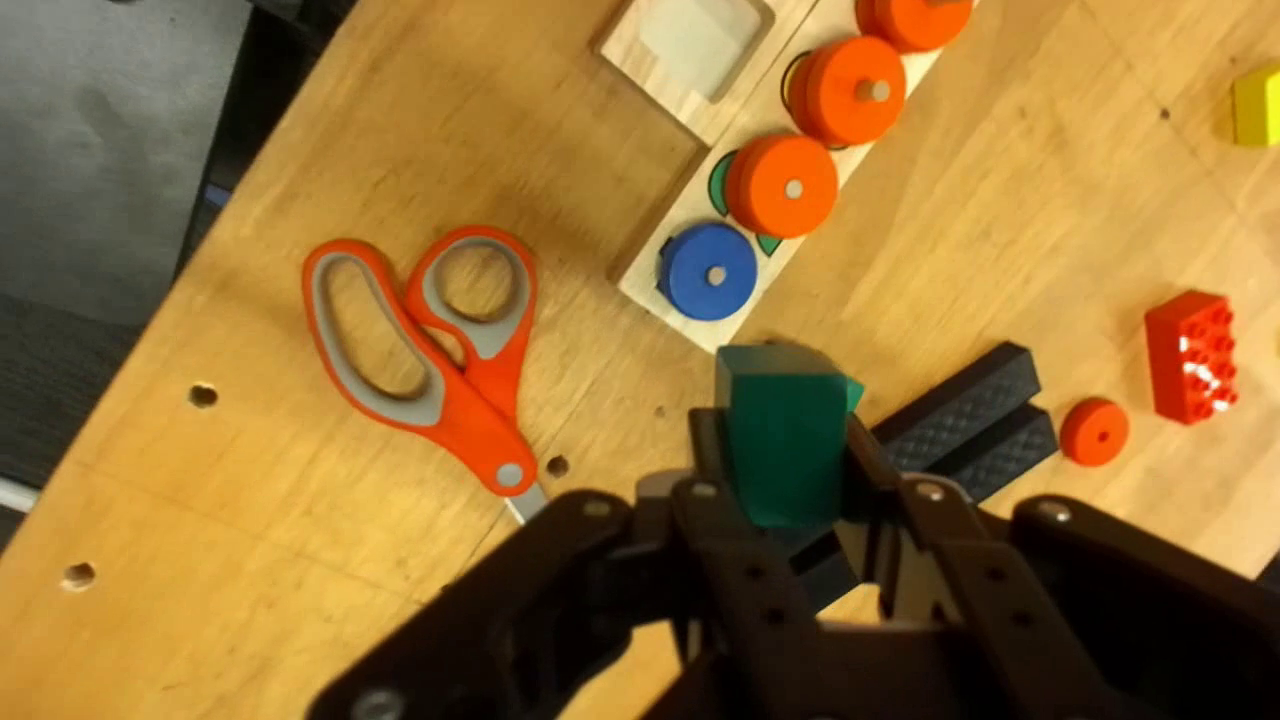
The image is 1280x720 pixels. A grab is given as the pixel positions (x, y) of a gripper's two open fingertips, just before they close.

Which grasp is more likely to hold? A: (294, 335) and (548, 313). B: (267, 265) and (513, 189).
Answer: A

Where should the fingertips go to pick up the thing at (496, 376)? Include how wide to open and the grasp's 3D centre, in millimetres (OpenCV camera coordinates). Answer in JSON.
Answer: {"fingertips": [[300, 387], [551, 364]], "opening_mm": 90, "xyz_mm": [-79, 4, 274]}

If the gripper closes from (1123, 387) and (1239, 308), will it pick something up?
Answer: Yes

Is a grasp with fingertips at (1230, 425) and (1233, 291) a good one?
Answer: No

